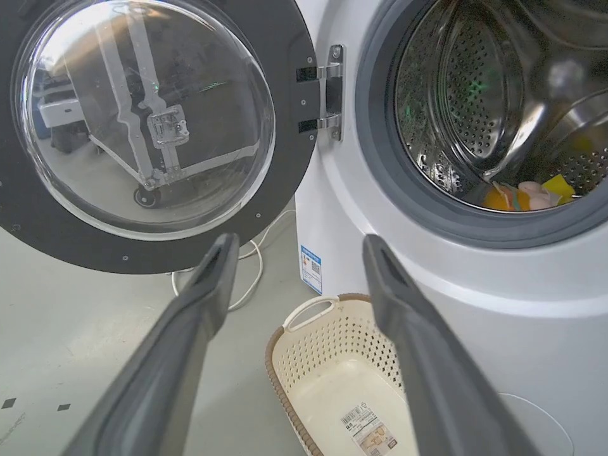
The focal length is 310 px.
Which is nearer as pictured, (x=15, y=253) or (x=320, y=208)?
(x=320, y=208)

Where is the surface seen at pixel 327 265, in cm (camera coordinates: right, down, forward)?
(4.8, 8.0, 66.1)

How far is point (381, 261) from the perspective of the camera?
9.4cm

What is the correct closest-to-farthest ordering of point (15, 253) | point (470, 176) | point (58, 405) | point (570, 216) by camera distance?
point (570, 216), point (58, 405), point (470, 176), point (15, 253)

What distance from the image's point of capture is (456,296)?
1.445 feet

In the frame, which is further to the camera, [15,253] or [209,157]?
[15,253]

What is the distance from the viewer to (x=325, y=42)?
1.502 ft

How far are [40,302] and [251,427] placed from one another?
0.695 m

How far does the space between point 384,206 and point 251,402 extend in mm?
423

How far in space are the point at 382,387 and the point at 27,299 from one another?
0.941 m

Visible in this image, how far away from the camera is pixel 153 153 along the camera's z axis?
1.258ft

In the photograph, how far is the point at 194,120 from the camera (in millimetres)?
384

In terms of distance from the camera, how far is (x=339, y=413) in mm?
539

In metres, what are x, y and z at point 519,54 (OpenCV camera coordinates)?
(0.412, -0.332, 0.587)

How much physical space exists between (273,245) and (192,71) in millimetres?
662

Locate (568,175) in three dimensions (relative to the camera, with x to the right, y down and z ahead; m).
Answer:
(0.504, -0.101, 0.593)

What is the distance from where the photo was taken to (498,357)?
0.420 metres

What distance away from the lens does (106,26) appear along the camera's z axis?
304mm

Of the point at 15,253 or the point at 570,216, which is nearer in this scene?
the point at 570,216

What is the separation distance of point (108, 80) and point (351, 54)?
0.317 m

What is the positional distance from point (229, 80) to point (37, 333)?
2.558ft

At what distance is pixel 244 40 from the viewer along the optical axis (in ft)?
1.232

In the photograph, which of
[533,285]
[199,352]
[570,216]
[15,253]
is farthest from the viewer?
[15,253]
